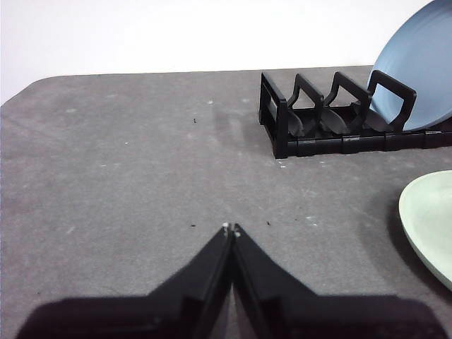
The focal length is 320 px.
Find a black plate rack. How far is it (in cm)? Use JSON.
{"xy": [322, 128], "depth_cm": 45.8}
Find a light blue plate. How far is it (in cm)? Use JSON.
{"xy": [417, 56], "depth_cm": 47.1}
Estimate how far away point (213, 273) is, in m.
0.089
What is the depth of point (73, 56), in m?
0.709
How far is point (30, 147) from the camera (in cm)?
43.8
